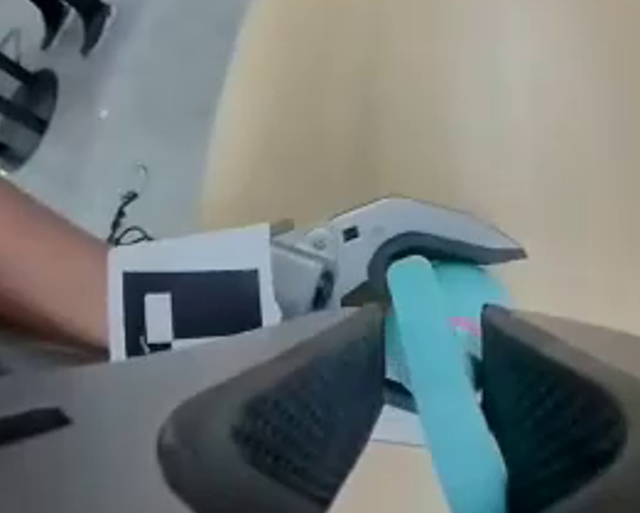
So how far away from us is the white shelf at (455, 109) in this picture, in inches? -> I can't answer that: there isn't a white shelf in the photo.
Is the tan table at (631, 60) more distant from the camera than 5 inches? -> Yes.
